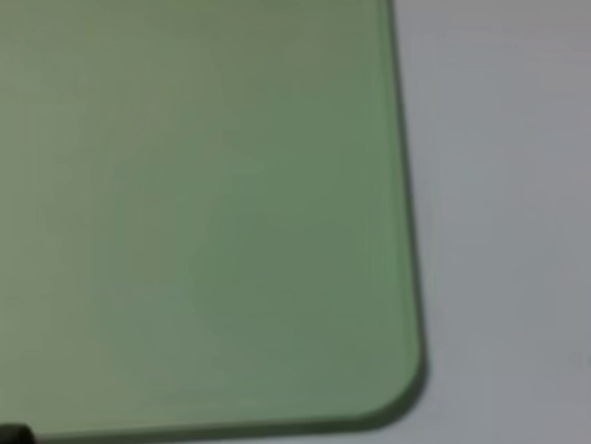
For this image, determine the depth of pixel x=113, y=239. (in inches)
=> 17.5 inches.
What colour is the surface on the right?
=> Light grey
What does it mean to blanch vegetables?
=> Boil briefly, then cool in ice water
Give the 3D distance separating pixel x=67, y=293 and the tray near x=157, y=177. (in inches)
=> 3.1 inches.
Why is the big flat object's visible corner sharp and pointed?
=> The visible corner is actually rounded, not sharp and pointed.
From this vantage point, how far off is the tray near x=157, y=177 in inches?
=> 18.3 inches.
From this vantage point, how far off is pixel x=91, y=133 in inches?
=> 19.1 inches.
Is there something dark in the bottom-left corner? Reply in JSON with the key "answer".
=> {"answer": "yes"}
